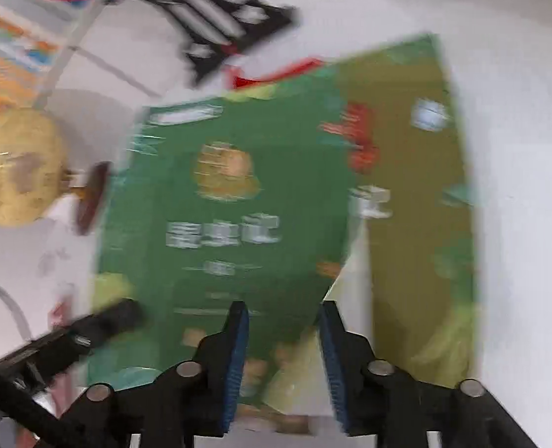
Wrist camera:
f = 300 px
Operator: Check if the point at column 420, row 257 is closer to camera than the point at column 263, row 243.
Robot: Yes
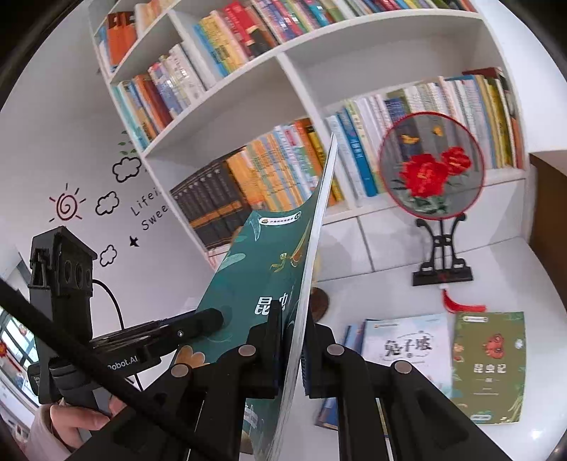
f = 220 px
Operator: Check if the point at column 203, row 204 is closer to camera than the point at column 264, row 244.
Robot: No
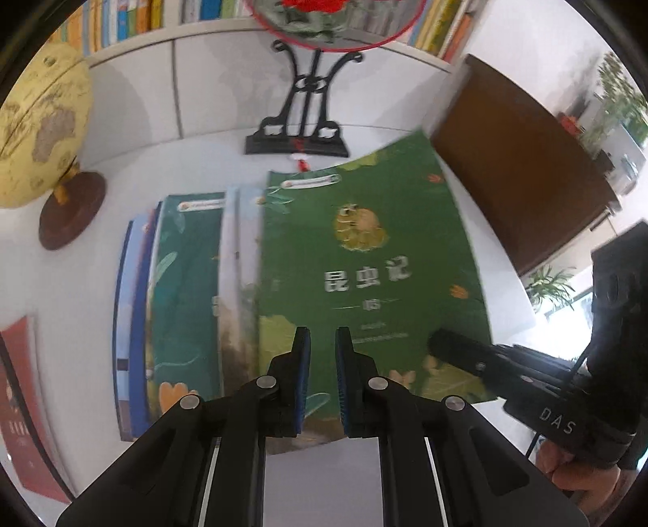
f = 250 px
Operator: Check if the point at column 464, row 195 is closer to camera than the point at column 280, row 100.
Robot: No
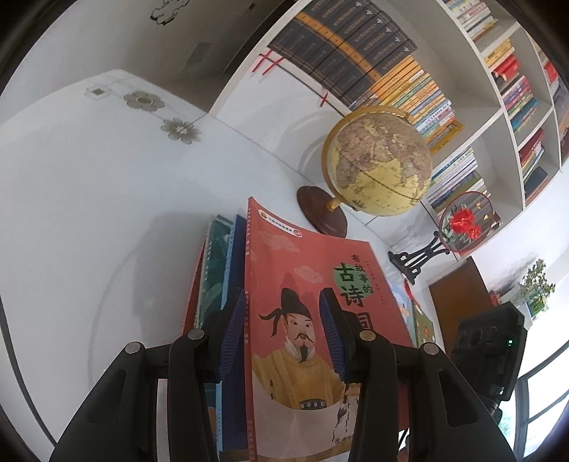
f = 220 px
Operator: Check if the point at column 255, row 345 is closer to camera than the point at column 145, row 235.
Robot: Yes
